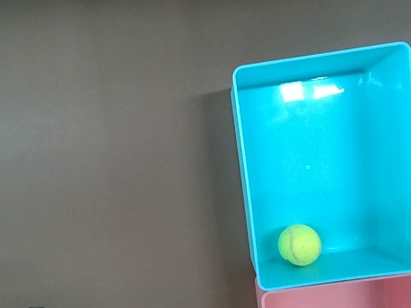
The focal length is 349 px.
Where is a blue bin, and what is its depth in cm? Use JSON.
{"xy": [245, 168], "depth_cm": 48.3}
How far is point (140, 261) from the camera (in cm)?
60.3
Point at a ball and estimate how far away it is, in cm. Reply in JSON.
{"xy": [300, 245], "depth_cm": 53.6}
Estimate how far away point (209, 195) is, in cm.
58.8
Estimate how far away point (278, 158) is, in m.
0.58
